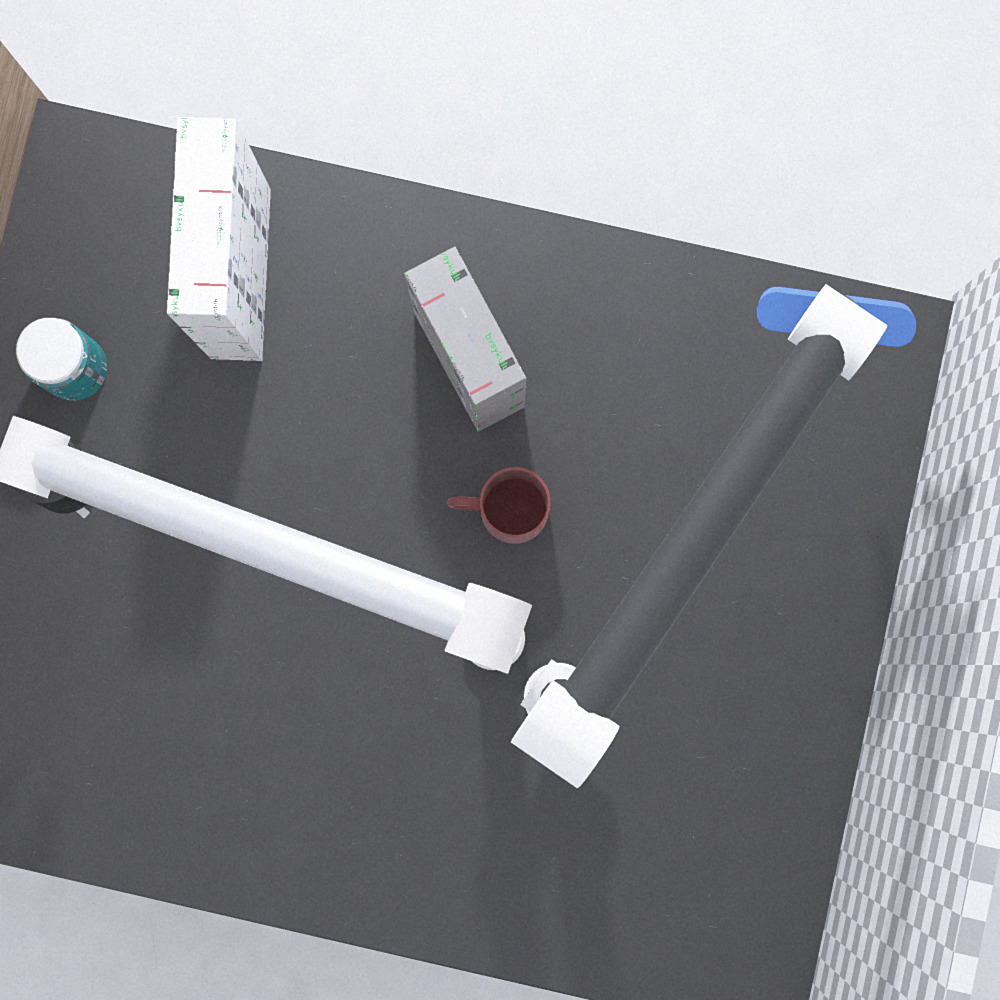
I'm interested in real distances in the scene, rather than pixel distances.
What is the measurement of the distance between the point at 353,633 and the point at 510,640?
25.96 inches

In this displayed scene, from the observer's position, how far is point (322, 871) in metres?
2.095

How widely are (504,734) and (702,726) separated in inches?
8.74

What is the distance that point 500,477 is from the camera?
6.815 feet

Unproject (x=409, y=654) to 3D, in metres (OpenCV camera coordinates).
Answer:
(-0.102, 0.174, 2.115)

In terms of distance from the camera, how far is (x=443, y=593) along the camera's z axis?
1.501m

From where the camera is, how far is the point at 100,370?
2.108m

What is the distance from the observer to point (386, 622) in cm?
211.9

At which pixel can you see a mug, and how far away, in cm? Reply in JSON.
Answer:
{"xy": [510, 505], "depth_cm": 212.6}

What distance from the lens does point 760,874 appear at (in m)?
2.093

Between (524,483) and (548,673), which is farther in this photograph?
(524,483)

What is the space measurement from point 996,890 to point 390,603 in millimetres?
1501

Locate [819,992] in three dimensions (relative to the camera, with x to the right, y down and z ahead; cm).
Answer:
(34.6, 53.3, 203.5)

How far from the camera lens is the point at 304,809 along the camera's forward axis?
2101 mm

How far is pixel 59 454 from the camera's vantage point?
163.3 centimetres

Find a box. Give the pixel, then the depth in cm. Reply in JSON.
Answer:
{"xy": [466, 339], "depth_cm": 192.1}

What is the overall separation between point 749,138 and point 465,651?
1518mm

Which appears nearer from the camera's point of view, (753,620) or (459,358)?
(459,358)

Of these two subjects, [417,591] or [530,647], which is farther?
[530,647]
